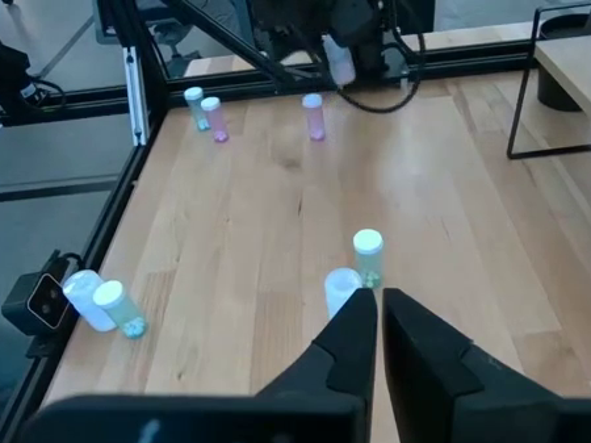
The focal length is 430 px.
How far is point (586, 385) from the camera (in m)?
0.342
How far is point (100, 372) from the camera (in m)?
0.394
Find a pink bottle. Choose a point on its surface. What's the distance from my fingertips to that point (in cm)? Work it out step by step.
Where the fingertips would meet: pixel (380, 307), depth ~ 10.9 cm
Pink bottle: pixel (210, 104), depth ~ 63.6 cm
Forward = object depth - fingertip depth = 63.6 - 10.9 = 52.7 cm
Right of the fingertips ~ -20.3 cm
Down from the fingertips ~ -21.4 cm
Straight-line distance = sqrt(forward**2 + right**2 + down**2) = sqrt(52.7**2 + (-20.3)**2 + (-21.4)**2) = 60.4 cm
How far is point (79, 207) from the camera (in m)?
1.885
